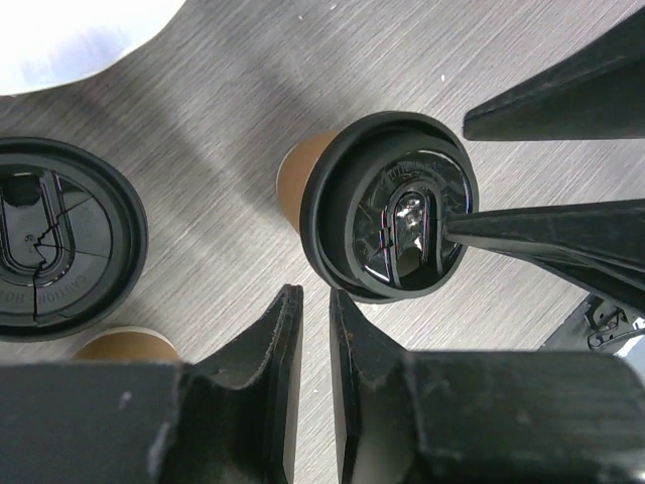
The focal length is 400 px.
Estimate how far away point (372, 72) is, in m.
0.254
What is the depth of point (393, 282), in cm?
17.3
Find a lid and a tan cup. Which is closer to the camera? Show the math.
Lid: pixel (73, 217), depth ≈ 16.7 cm
Tan cup: pixel (298, 163), depth ≈ 21.6 cm
Comparison: 16.7 < 21.6
Closer: lid
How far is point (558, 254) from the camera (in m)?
0.114
